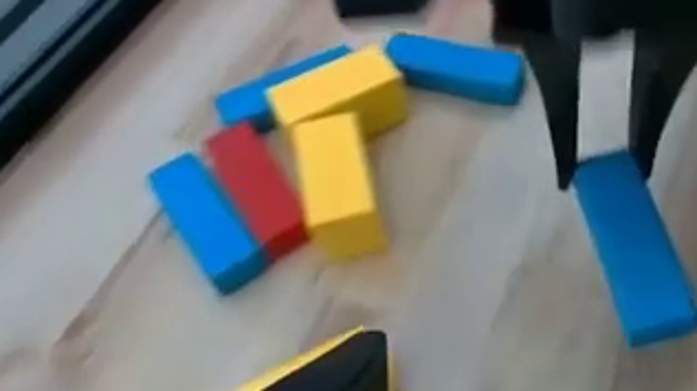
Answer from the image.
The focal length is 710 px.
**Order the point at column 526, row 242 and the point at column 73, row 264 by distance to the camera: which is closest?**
the point at column 526, row 242

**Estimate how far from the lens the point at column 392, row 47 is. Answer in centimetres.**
38.7 centimeters

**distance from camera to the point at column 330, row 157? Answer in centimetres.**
32.8 centimeters

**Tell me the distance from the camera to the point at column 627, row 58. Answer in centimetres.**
36.8 centimeters

